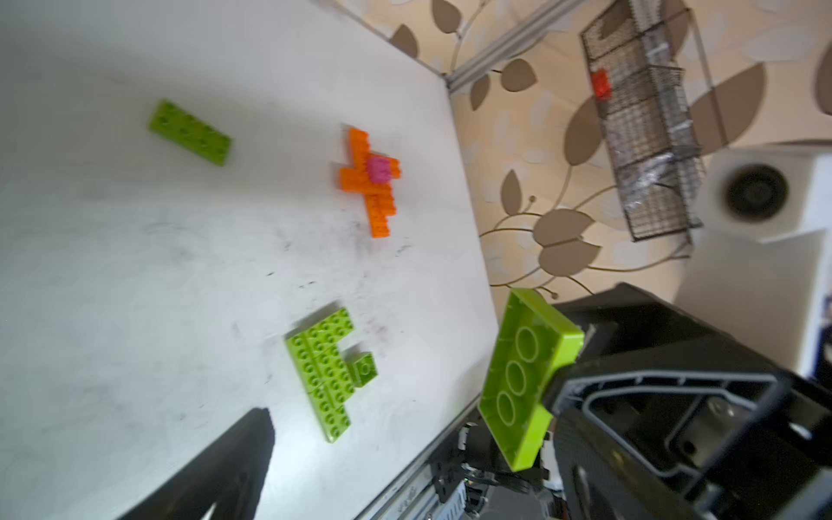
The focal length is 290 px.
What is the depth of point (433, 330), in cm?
52.5
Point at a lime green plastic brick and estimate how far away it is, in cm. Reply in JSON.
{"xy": [538, 340], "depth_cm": 11.4}
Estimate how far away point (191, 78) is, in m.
0.306
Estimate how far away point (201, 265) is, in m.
0.281
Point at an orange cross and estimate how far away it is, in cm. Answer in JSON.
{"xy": [356, 183], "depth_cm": 42.6}
